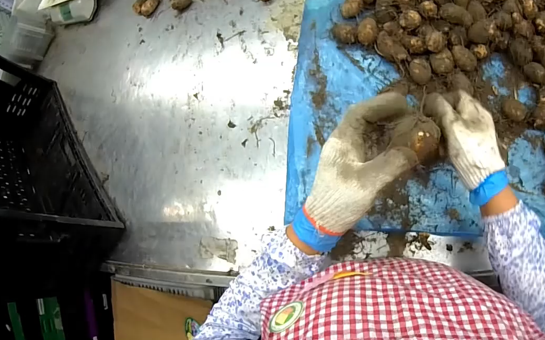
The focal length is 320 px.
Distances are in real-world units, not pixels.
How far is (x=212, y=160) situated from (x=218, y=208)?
9.1 cm

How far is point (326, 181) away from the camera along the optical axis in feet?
0.954

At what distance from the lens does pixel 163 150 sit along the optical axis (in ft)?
2.116

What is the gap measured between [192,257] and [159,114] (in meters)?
0.302

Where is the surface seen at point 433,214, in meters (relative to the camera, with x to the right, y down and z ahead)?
(0.254, 0.070, 0.462)

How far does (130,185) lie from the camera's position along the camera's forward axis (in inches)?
26.03

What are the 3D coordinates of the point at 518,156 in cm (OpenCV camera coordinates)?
(40.6, -3.2, 42.5)

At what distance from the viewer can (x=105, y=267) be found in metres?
0.637

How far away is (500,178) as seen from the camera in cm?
29.6

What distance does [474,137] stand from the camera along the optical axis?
11.85 inches

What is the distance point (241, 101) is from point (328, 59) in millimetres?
176

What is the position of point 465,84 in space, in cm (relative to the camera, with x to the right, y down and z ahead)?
(30.0, -14.6, 43.6)

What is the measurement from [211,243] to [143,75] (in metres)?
0.424

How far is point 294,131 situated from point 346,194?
0.288m

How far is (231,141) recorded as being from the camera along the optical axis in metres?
0.595

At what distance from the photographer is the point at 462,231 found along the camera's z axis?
440 mm

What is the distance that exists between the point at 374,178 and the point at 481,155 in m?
0.138

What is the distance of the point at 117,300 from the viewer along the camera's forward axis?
0.896 metres
